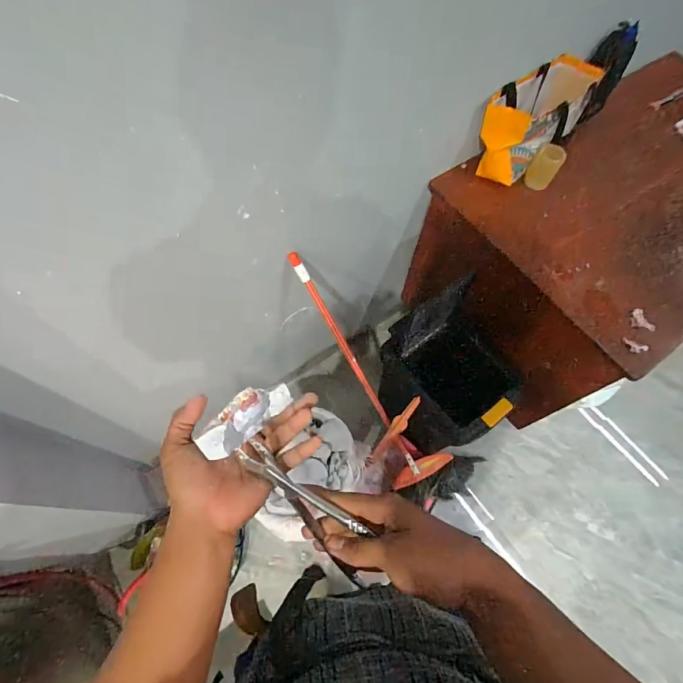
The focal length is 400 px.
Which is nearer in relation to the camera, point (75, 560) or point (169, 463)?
point (169, 463)

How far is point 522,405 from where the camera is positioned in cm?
110.8

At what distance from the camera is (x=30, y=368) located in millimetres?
735

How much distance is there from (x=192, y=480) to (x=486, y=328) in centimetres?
92.0

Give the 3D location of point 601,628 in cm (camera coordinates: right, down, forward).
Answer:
(79.0, 87.2, 121.9)

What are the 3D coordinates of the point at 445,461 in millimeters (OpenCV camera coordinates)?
(348, 402, 1339)

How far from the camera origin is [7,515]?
870 millimetres

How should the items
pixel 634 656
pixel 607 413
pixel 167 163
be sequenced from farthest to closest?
pixel 607 413
pixel 634 656
pixel 167 163

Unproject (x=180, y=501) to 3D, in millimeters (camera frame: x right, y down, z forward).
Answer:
(-144, 143, 357)

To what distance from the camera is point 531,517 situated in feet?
4.379

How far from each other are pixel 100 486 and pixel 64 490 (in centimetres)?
8.4

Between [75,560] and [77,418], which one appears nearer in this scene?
[77,418]

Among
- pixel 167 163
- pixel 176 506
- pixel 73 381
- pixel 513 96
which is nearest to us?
pixel 176 506

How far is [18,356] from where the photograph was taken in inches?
27.92

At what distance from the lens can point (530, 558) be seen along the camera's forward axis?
132.4 cm

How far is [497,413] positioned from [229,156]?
2.782 ft

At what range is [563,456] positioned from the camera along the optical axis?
1408mm

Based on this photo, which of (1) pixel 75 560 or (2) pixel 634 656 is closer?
(1) pixel 75 560

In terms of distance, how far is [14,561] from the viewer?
0.871 metres

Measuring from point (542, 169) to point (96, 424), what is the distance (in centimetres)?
120.7

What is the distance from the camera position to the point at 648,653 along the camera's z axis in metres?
1.206

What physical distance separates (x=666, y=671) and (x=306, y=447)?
156.0cm

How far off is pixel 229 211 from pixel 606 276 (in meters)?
0.827
